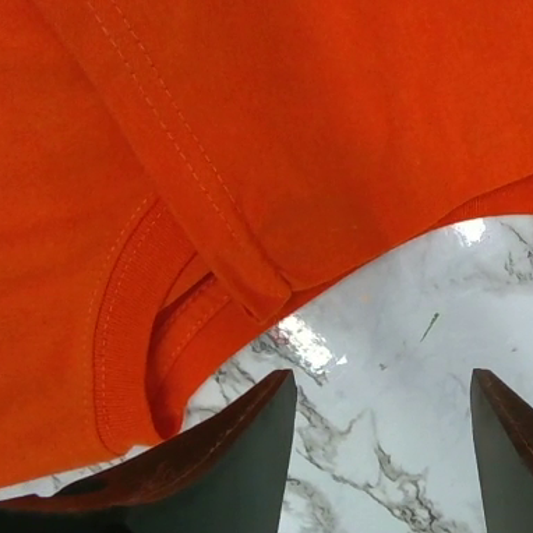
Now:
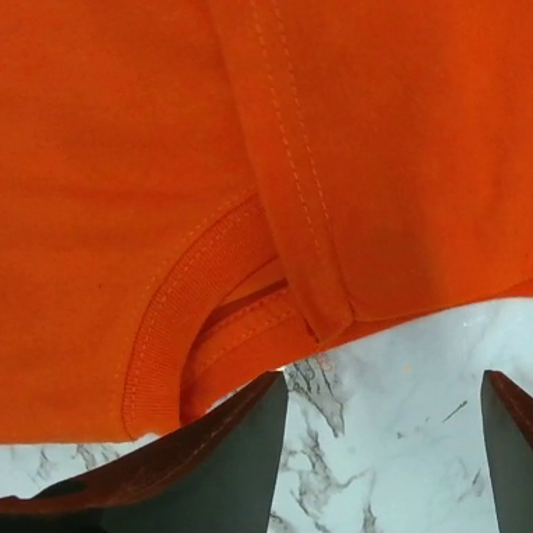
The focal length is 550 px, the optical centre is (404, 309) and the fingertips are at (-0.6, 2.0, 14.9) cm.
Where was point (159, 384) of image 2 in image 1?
[126, 400]
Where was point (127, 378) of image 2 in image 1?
[95, 402]
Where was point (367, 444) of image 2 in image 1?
[354, 384]
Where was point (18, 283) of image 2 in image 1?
out of view
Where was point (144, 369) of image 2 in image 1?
[108, 389]
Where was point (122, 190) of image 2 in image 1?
[35, 225]
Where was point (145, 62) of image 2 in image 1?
[12, 93]
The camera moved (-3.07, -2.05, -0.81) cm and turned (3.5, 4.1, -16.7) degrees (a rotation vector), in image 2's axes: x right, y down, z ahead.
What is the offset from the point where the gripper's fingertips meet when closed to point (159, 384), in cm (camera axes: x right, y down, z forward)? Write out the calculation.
In image 1: (126, 400)
Lens distortion: small
Corrected for the turn = (126, 400) rotated by (-3.5, -4.1, 16.7) degrees = (52, 345)
Shift in x = 52 - 159 = -107 px
Pixels from centre = 52 - 404 = -352 px
Depth = (focal length · move right - pixels from centre · move ahead) / shift = (550 · (-3.07) - (-352) · (-0.81)) / (-107) = (-1688.5 - 285.12) / (-107) = -1973.62 / (-107) = 18.4 cm
Right of the camera = (x - centre x) · depth / focal length = (159 - 404) · 18.4 / 550 = -8.2 cm
Down from the camera = (y - centre y) · depth / focal length = (384 - 309) · 18.4 / 550 = 2.5 cm
Offset = (right, down, depth) - fingertips = (-8.2, 2.5, 18.4) - (-0.6, 2.0, 14.9) = (-7.6, 0.5, 3.5) cm
If I closed now, would that point be between the fingertips? no
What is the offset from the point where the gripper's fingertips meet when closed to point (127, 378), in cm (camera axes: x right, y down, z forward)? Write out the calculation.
In image 1: (95, 402)
Lens distortion: small
Corrected for the turn = (95, 402) rotated by (-3.5, -4.1, 16.7) degrees = (19, 337)
Shift in x = 19 - 127 = -108 px
Pixels from centre = 19 - 404 = -385 px
Depth = (focal length · move right - pixels from centre · move ahead) / shift = (550 · (-3.07) - (-385) · (-0.81)) / (-108) = (-1688.5 - 311.85) / (-108) = -2000.35 / (-108) = 18.5 cm
Right of the camera = (x - centre x) · depth / focal length = (127 - 404) · 18.5 / 550 = -9.3 cm
Down from the camera = (y - centre y) · depth / focal length = (378 - 309) · 18.5 / 550 = 2.3 cm
Offset = (right, down, depth) - fingertips = (-9.3, 2.3, 18.5) - (-0.6, 2.0, 14.9) = (-8.7, 0.3, 3.6) cm
If I closed now, would that point be between the fingertips? no
